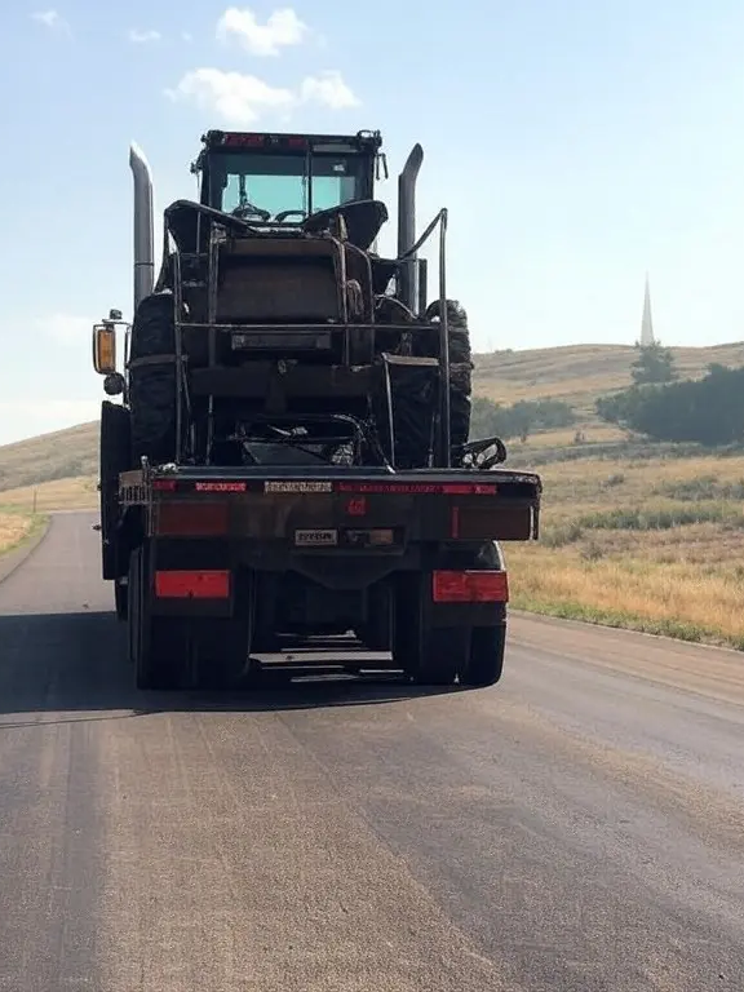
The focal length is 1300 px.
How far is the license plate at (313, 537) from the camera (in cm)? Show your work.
Opposite edges: (293, 537), (338, 537)
Real size ≈ 32.9 cm
Size in pixels = 338 - 293 = 45 px
Depth = focal length × real size / size in pixels = 1300 × 32.9 / 45 = 950.4 cm
